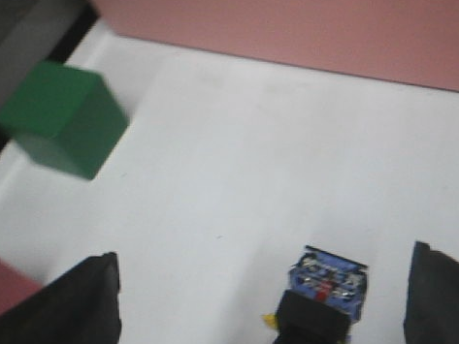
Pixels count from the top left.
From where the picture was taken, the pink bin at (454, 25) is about 24.3 cm away.
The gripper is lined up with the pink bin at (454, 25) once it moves 10.1 cm to the right and 5.7 cm up.
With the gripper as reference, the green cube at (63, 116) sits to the left.
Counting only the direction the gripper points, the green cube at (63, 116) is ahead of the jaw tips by 16.6 cm.
